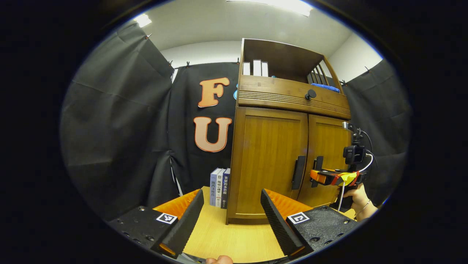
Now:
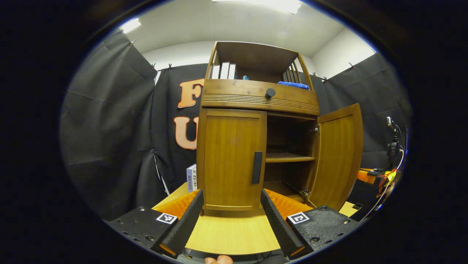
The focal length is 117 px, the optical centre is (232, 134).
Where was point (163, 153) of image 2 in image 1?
[179, 155]
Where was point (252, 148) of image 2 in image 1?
[293, 152]
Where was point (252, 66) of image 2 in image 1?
[279, 66]
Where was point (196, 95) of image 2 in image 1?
[219, 94]
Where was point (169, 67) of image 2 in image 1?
[186, 65]
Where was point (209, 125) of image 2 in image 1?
[248, 126]
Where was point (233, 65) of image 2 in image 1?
[265, 63]
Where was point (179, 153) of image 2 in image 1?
[198, 156]
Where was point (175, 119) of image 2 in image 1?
[195, 119]
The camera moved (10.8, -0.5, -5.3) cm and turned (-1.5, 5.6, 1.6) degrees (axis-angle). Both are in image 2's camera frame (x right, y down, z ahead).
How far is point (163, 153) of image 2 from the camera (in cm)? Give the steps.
Match in image 1: (179, 155)
Lens distortion: too large to triangulate
Estimated depth ≈ 96.0 cm
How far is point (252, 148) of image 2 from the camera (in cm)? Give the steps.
Match in image 1: (293, 152)
Lens distortion: too large to triangulate
Estimated depth ≈ 46.0 cm
